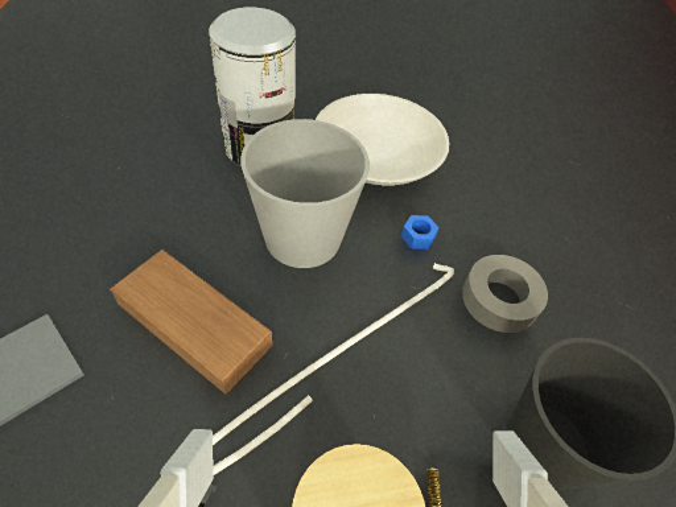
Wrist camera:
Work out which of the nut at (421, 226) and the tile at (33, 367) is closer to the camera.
The tile
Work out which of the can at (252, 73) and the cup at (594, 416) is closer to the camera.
The cup
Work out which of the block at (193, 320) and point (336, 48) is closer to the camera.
The block at (193, 320)
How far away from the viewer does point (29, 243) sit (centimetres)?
39 cm
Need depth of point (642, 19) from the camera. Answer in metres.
0.71 m
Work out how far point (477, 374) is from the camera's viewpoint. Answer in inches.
14 in
